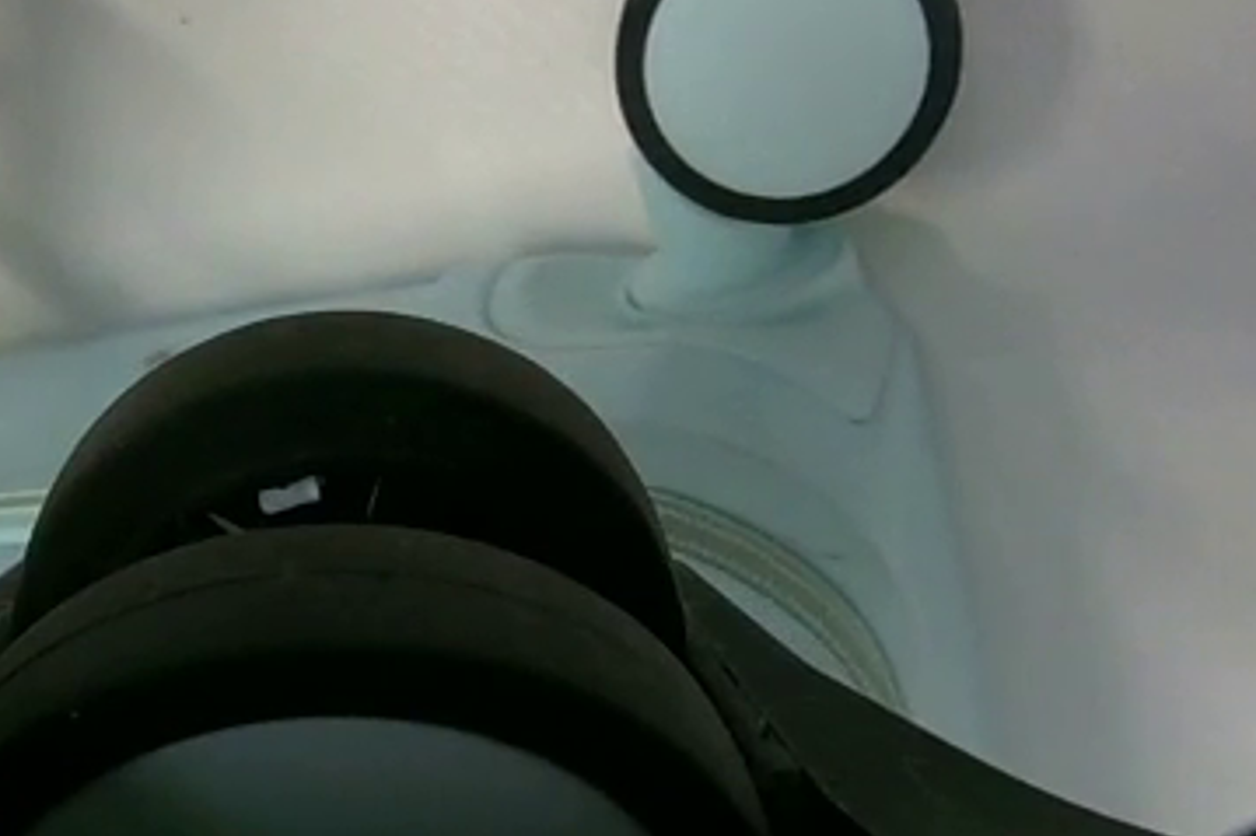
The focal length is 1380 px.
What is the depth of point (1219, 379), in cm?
26.9
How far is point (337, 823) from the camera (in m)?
0.075
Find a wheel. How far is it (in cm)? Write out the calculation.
Pixel: (792, 47)
Edges: (621, 34), (960, 34)
Size in pixels = 960 - 621 = 339 px
Actual size ≈ 5.2 cm
Distance from the camera = focal length × actual size / size in pixels = 1380 × 5.2 / 339 = 21.2 cm
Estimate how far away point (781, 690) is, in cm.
10.3
